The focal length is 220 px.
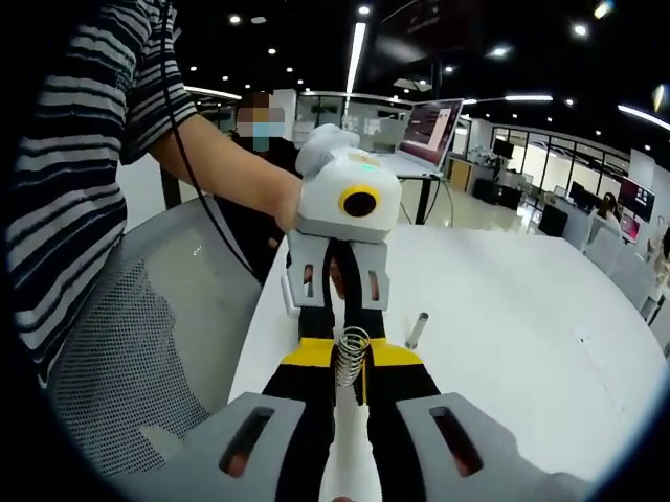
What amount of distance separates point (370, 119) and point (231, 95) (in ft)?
11.71

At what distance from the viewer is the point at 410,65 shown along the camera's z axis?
3.26m

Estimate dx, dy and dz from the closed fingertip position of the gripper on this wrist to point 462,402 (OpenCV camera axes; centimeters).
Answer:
(3.2, -1.5, -7.7)

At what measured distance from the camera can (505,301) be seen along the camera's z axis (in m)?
0.33

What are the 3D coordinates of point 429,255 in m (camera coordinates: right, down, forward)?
(0.194, 0.018, 0.475)

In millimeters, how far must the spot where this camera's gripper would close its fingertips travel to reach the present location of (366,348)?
20

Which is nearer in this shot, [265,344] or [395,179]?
[395,179]

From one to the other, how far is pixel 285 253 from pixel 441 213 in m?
3.04

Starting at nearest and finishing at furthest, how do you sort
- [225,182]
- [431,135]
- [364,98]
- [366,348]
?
1. [366,348]
2. [225,182]
3. [431,135]
4. [364,98]

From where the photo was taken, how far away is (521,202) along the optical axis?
3.68 meters

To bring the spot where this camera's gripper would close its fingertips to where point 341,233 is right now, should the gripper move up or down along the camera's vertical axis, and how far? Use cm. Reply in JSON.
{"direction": "up", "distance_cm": 7.3}

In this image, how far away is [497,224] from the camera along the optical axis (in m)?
2.90

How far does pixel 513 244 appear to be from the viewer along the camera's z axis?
1.870 feet

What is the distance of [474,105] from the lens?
4.02 m

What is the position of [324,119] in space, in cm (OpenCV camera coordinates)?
(-48.6, -318.1, 484.4)

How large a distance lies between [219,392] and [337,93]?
5.91 metres

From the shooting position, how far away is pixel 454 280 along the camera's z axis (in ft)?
1.29

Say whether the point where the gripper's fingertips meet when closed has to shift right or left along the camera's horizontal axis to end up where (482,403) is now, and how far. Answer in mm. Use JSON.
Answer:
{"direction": "right", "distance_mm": 158}

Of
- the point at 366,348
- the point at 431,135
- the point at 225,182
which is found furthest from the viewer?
the point at 431,135

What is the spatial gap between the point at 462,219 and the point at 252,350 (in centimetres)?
331.0

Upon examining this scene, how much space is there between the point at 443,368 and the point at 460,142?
607.5 cm

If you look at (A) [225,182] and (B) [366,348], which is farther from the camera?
(A) [225,182]

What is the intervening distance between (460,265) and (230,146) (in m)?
0.48

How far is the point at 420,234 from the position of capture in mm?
570

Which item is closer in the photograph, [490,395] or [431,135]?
[490,395]

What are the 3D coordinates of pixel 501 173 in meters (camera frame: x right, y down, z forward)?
(3.424, -1.618, 3.706)

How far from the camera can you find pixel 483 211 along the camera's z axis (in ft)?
11.02
